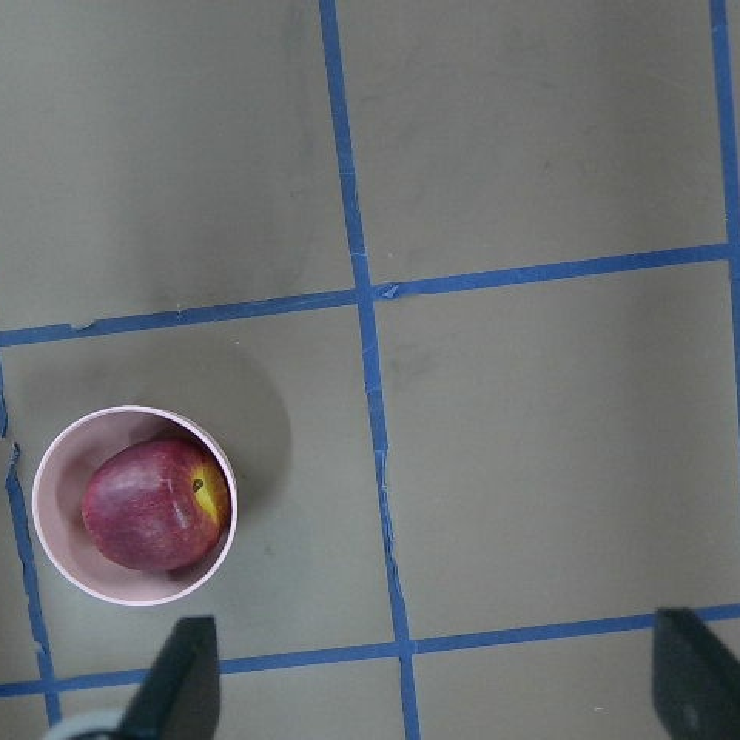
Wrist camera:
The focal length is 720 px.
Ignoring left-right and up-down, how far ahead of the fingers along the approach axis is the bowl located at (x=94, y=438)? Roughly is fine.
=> About 0.28 meters.
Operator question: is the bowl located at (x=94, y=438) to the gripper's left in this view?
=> yes
